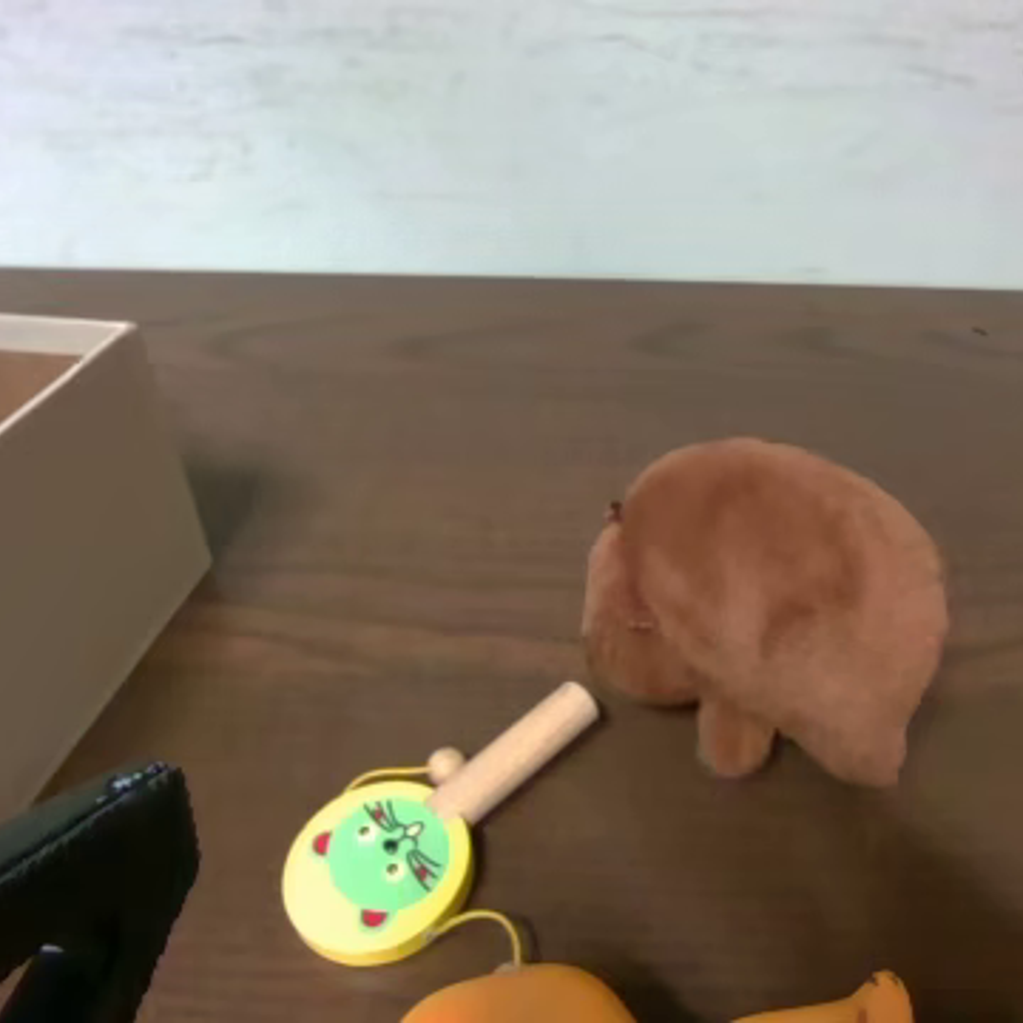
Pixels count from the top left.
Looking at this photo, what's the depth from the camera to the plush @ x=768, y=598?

24.6 cm

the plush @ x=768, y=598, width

10.6 cm

